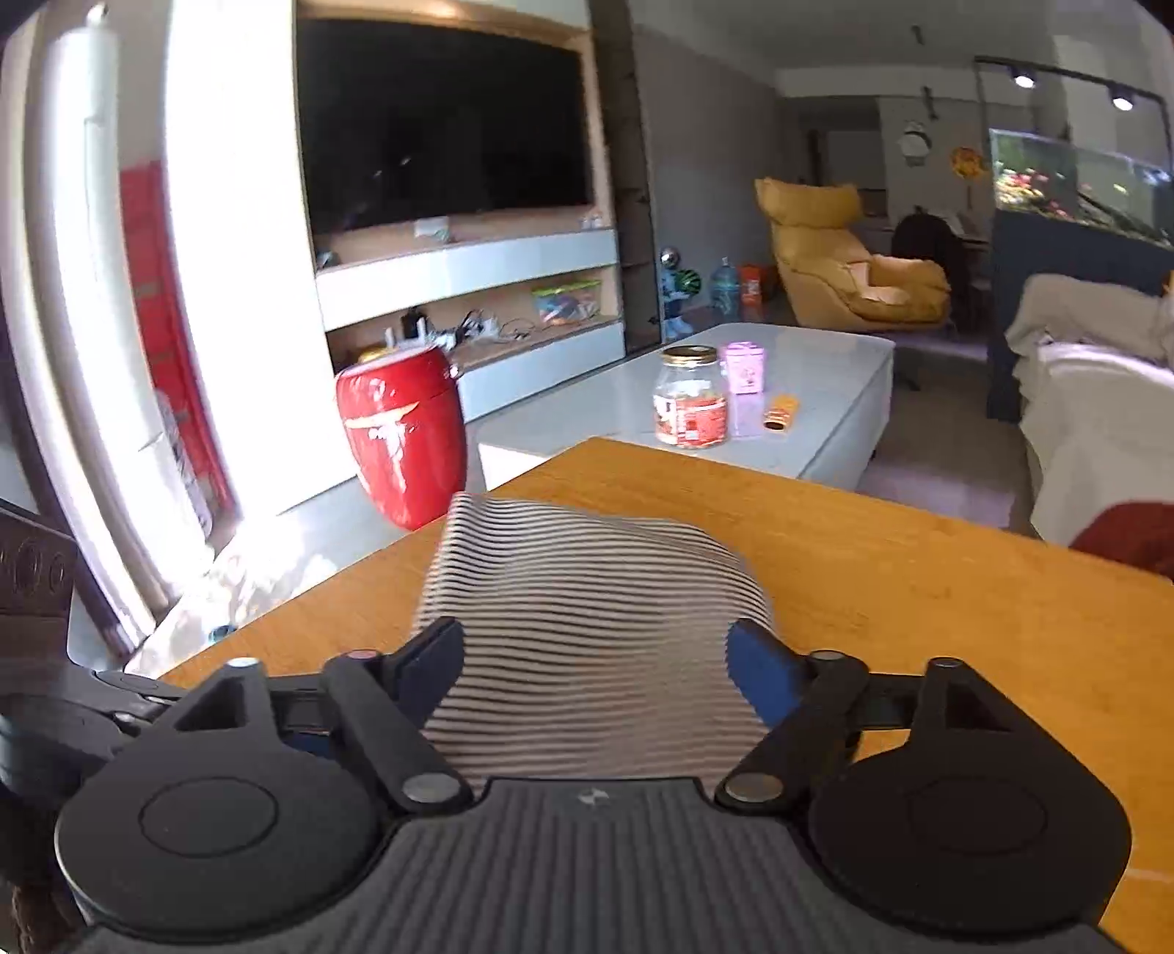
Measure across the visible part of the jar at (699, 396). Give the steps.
True span ≈ 10.9 cm
Edge pixels: (654, 396), (726, 396)
Span in the image = 726 − 654 = 72 px
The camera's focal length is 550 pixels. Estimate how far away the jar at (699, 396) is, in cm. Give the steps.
Distance = focal length × true span / span in the image = 550 × 10.9 / 72 = 83.3 cm
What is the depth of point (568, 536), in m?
0.233
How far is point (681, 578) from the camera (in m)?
0.220
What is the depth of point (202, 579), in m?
1.373
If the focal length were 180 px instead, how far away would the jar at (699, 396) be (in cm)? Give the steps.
Distance = focal length × true span / span in the image = 180 × 10.9 / 72 = 27.2 cm
